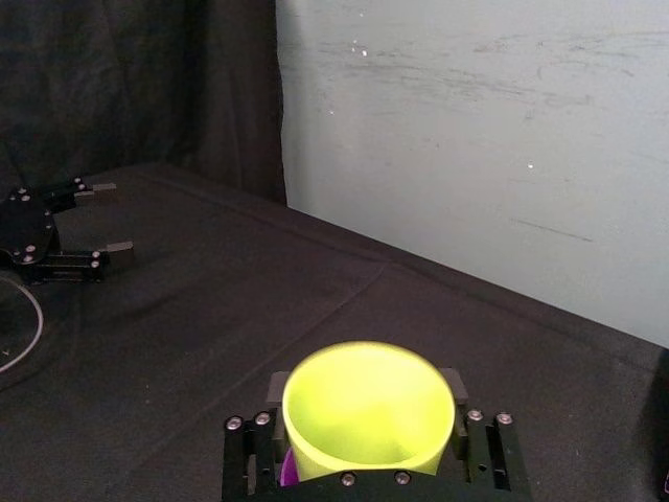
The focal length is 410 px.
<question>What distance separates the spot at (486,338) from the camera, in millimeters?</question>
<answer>352 millimeters</answer>
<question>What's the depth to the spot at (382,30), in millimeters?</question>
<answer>675 millimeters</answer>
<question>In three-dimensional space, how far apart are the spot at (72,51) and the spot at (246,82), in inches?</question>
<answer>10.9 inches</answer>
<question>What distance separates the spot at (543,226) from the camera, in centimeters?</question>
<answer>62.1 centimeters</answer>
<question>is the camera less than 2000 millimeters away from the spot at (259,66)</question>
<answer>yes</answer>
